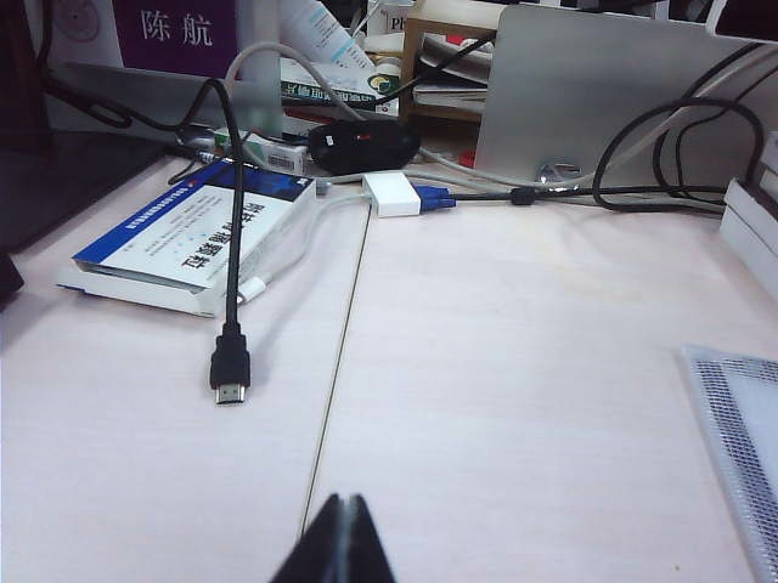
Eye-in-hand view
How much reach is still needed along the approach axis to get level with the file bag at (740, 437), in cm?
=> I'd say 16.2 centimetres.
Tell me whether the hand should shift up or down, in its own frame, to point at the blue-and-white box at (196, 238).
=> Shift down.
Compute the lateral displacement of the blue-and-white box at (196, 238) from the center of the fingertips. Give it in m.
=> Best guess: 0.132 metres left.
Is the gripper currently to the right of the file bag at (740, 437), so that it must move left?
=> no
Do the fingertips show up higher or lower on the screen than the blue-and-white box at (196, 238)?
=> The fingertips are lower in the photo.
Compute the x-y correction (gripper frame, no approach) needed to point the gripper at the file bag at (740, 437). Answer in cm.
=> It's 19.3 centimetres right and 13.5 centimetres down in the gripper's frame.
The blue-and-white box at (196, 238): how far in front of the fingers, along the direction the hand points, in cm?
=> It's 28.1 centimetres.
